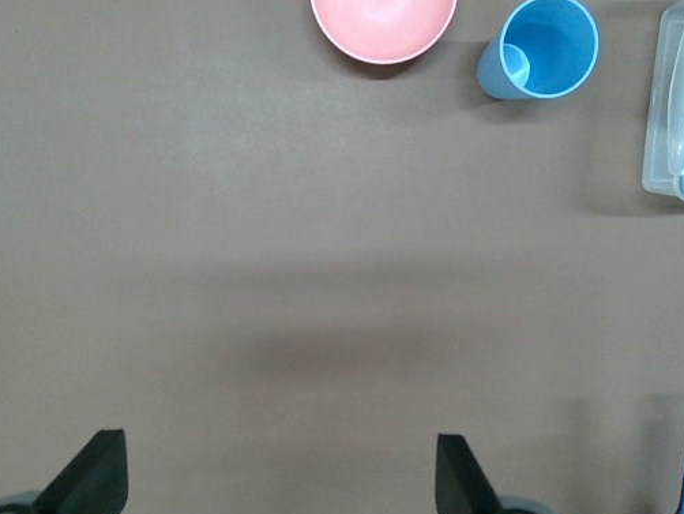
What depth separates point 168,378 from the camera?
1.876ft

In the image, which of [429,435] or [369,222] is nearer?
[369,222]

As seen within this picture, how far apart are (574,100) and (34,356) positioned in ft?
2.091

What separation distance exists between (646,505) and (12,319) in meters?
0.750

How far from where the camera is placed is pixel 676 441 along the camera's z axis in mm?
620

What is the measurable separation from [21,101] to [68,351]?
266 mm

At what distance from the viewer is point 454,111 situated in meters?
0.548

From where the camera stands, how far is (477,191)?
0.562m

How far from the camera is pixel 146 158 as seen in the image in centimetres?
53.6

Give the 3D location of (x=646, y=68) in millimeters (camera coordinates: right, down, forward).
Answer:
(316, -196, 554)

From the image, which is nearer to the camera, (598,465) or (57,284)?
(57,284)

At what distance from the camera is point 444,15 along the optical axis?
0.485 m

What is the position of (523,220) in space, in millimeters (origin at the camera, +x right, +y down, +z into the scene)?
(194, -39, 570)

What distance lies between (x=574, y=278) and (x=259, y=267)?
1.121ft

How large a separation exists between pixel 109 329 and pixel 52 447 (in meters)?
0.155

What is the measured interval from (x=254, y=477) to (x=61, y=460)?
21.7 centimetres

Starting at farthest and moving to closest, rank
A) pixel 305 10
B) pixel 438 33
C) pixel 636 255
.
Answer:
pixel 636 255 > pixel 305 10 > pixel 438 33

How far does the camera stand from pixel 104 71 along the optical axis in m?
0.520

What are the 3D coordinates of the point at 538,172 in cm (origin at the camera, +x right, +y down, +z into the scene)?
(20.7, -8.9, 56.3)

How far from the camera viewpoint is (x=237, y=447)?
58.9cm

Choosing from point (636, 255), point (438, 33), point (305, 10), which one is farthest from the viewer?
point (636, 255)

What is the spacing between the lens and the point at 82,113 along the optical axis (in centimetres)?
52.5

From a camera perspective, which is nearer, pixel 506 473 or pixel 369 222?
pixel 369 222
